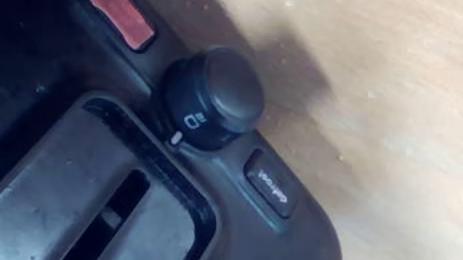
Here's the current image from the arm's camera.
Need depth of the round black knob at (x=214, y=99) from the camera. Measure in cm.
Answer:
About 27.6 centimetres.
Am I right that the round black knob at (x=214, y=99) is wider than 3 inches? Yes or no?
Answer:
no
